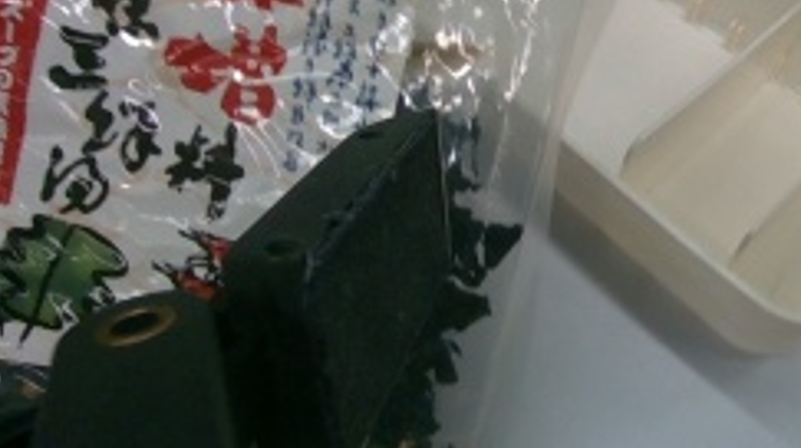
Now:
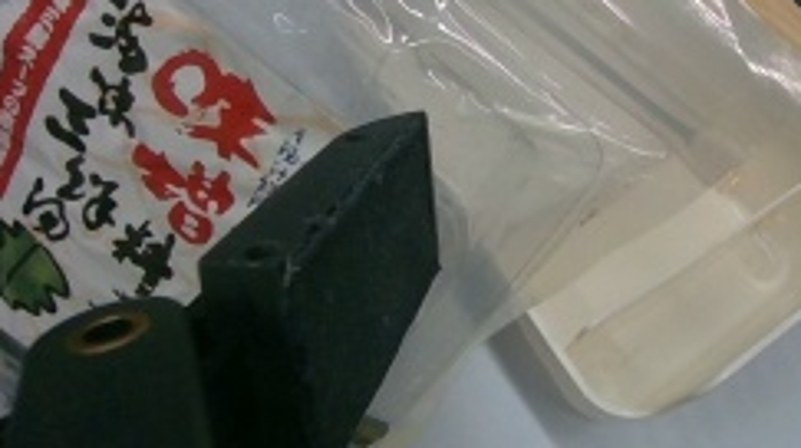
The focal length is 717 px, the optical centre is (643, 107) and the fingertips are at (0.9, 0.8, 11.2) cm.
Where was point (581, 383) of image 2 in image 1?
[756, 297]
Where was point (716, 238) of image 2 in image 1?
out of view
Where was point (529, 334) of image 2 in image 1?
[678, 263]
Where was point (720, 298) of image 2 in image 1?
out of view
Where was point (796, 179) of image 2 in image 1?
out of view
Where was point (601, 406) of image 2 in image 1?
[786, 317]
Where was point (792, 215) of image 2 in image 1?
out of view
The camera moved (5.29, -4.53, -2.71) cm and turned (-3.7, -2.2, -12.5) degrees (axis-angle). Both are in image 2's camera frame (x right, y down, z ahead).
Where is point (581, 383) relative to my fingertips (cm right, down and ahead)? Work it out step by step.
Match in image 1: (756, 297)
Lens distortion: small
Without the rotation = (756, 297) rotated by (3.7, 2.2, 12.5) degrees = (744, 272)
Parallax in x = 744 - 581 = 163 px
Pixels from centre = 744 - 643 = 101 px
Depth = (focal length × move right - pixels from centre × move ahead) / parallax = (717 × 5.29 - 101 × (-2.71)) / 163 = (3792.93 - (-273.71)) / 163 = 4066.64 / 163 = 24.9 cm
Right of the camera = (x - centre x) × depth / focal length = (581 - 643) × 24.9 / 717 = -2.2 cm
Down from the camera = (y - centre y) × depth / focal length = (383 - 107) × 24.9 / 717 = 9.6 cm
Offset = (right, down, depth) - fingertips = (-2.2, 9.6, 24.9) - (0.9, 0.8, 11.2) = (-3.1, 8.8, 13.7) cm
Is that point where the fingertips would close? no
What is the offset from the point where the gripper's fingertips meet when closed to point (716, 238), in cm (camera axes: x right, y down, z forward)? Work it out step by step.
Match in image 1: out of view, so can't triangulate
Depth by eye ≈ 34.9 cm
Right of the camera = (x - centre x) × depth / focal length = (716 - 643) × 34.9 / 717 = 3.6 cm
Down from the camera = (y - centre y) × depth / focal length = (238 - 107) × 34.9 / 717 = 6.4 cm
Offset = (right, down, depth) - fingertips = (3.6, 6.4, 34.9) - (0.9, 0.8, 11.2) = (2.7, 5.6, 23.7) cm
Is that point where the fingertips would close? no
